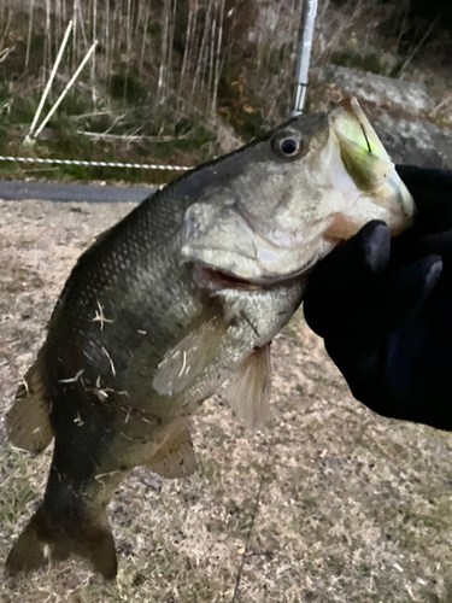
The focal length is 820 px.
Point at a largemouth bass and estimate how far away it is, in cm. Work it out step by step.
Pixel: (187, 317)
Edges: (6, 567), (357, 104)
Apparent size = √((357 - 6)² + (567 - 104)²) = 581 px
Physical size ≈ 36.0 cm
Depth = focal length × physical size / apparent size = 820 × 36.0 / 581 = 50.8 cm
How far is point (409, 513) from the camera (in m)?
0.73
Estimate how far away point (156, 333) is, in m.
0.51
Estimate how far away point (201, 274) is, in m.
0.50
